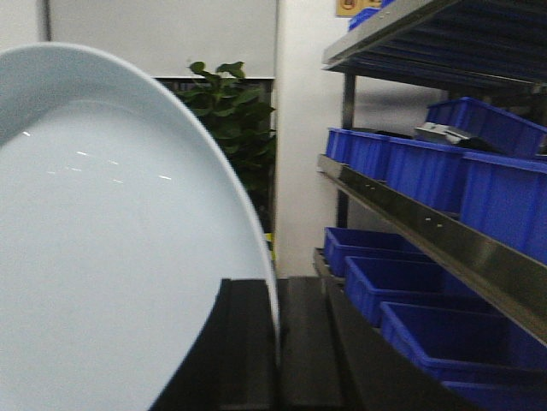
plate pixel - (112,274)
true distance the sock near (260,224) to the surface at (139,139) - Not found
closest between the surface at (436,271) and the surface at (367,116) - The surface at (436,271)
